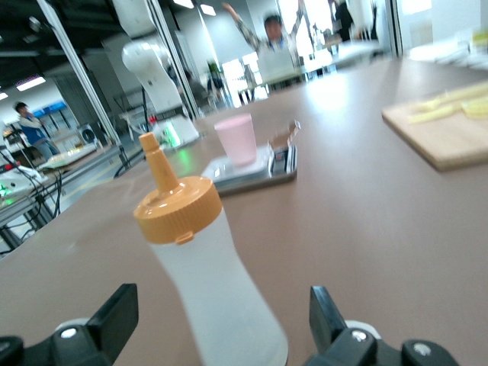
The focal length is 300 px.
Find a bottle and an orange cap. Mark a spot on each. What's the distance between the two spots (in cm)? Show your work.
Bottle: at (210, 281), depth ≈ 17.9 cm
Orange cap: at (178, 207), depth ≈ 16.2 cm
Gap in the image plane ≈ 4.9 cm
Depth gap = 17.9 - 16.2 = 1.7 cm
Total distance = √(gap in the image plane² + depth gap²) = √(4.9² + 1.7²) = 5.2 cm
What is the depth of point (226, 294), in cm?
18.6
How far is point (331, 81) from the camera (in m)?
1.456
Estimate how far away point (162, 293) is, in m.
0.359
